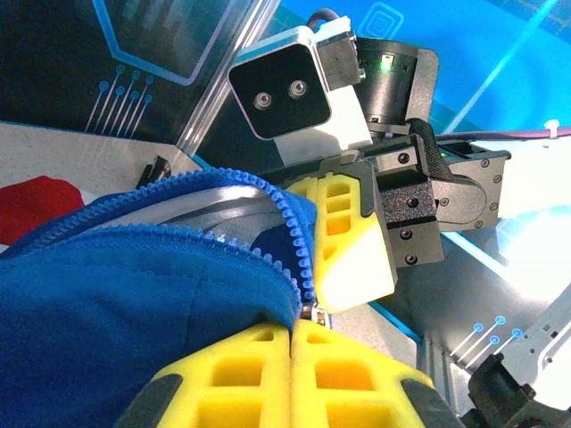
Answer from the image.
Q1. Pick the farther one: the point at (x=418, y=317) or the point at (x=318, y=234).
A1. That would be the point at (x=418, y=317).

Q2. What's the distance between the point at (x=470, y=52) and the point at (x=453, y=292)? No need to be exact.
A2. ~48 cm

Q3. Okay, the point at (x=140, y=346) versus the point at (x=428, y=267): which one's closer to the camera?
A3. It's the point at (x=140, y=346).

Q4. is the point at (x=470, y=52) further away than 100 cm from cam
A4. no

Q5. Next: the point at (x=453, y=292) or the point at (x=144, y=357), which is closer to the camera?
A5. Looks like the point at (x=144, y=357).

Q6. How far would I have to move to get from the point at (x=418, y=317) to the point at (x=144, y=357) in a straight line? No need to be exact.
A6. They're about 76 cm apart.

